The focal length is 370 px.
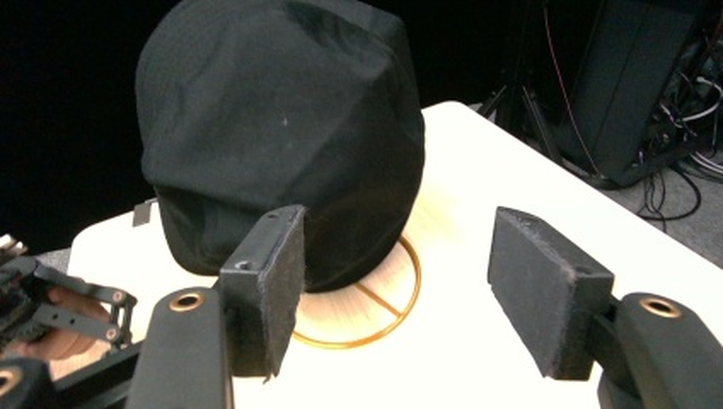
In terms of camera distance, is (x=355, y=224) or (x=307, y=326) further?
(x=307, y=326)

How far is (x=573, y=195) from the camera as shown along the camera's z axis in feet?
1.418

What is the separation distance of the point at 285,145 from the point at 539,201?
34.1 centimetres

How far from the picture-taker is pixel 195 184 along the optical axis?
201mm

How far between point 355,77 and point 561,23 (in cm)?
132.2

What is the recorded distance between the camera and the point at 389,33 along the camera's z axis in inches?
12.50

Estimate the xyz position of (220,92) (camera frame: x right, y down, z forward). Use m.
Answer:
(-0.076, -0.062, 0.202)

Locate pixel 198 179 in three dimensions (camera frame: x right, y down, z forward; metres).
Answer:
(-0.088, -0.014, 0.201)

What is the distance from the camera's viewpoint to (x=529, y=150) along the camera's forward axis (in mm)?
501

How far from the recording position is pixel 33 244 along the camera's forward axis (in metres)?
1.083

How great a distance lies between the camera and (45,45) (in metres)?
0.817

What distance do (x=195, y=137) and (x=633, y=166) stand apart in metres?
1.455

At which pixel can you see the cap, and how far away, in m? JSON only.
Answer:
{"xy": [280, 137], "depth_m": 0.201}

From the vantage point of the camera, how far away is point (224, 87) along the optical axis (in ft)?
0.661

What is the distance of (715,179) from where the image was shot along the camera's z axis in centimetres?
127.4

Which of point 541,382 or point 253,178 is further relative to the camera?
point 541,382

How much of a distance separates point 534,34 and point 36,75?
140.7 cm

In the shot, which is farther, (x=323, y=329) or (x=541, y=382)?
(x=323, y=329)
